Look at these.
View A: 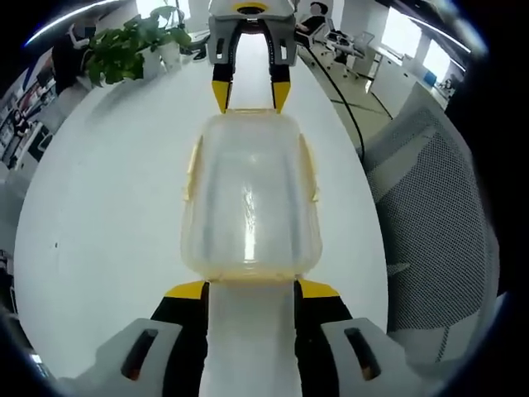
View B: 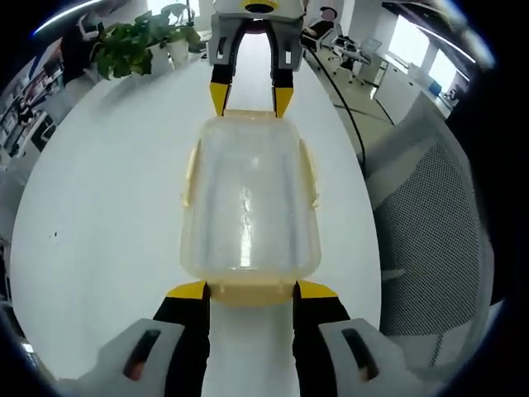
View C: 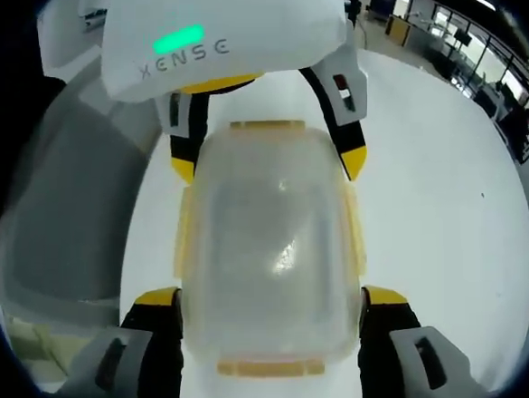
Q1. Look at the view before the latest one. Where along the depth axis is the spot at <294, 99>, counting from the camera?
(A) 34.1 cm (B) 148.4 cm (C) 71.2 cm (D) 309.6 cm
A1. A

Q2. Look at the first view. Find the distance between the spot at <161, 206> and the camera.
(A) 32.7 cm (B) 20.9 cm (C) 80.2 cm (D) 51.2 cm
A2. B

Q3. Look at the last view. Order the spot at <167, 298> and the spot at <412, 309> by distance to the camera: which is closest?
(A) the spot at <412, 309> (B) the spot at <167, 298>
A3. B

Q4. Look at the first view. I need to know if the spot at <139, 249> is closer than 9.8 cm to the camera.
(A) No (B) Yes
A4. A

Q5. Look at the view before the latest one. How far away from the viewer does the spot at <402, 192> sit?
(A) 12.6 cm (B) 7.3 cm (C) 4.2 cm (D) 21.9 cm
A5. D

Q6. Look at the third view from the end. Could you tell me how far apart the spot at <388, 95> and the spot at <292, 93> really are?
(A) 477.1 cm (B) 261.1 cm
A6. B

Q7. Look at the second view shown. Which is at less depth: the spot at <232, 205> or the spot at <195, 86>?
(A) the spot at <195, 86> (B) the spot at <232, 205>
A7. B

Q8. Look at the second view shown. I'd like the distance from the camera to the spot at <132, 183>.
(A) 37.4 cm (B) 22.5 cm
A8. B

